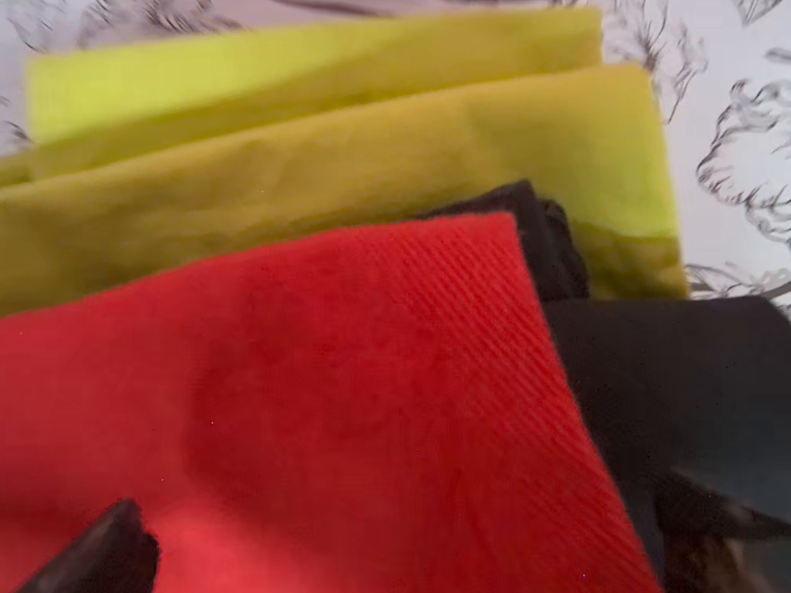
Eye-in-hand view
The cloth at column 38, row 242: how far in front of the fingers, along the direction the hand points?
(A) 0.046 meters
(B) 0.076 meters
(B) 0.076 meters
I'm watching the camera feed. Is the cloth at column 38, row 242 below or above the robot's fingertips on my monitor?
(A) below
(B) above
(B) above
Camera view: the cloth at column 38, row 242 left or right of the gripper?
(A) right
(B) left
(B) left
